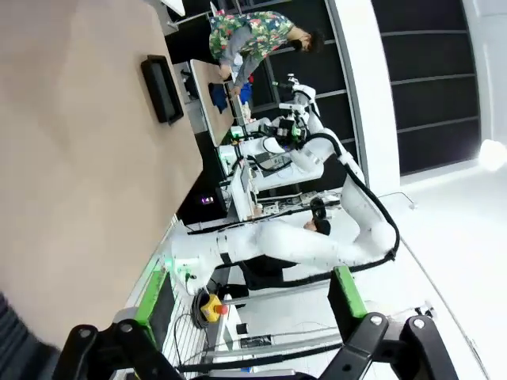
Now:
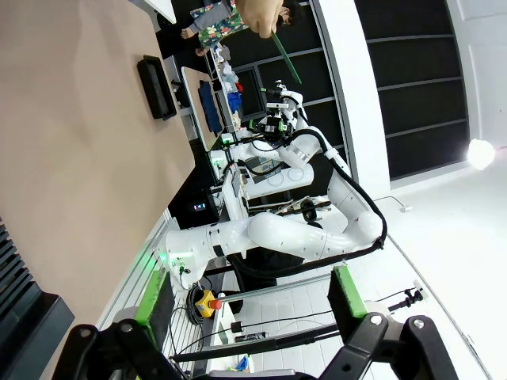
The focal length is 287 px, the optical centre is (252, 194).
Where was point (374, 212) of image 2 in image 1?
[387, 222]
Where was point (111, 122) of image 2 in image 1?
[111, 134]
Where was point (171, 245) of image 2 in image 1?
[177, 251]
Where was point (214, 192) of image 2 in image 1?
[222, 186]
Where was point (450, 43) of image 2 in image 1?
[464, 39]
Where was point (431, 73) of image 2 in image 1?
[444, 69]
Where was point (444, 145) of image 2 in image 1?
[455, 142]
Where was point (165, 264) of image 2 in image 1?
[169, 269]
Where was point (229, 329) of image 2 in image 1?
[234, 332]
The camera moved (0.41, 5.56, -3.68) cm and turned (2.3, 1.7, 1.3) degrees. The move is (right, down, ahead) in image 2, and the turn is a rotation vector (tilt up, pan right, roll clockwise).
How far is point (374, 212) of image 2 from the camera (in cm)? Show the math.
Match in image 1: (387, 222)
Lens distortion: too large to triangulate
Estimated depth ≈ 87.2 cm
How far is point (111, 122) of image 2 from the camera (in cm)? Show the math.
Match in image 1: (111, 134)
Lens distortion: too large to triangulate
Estimated depth ≈ 48.8 cm
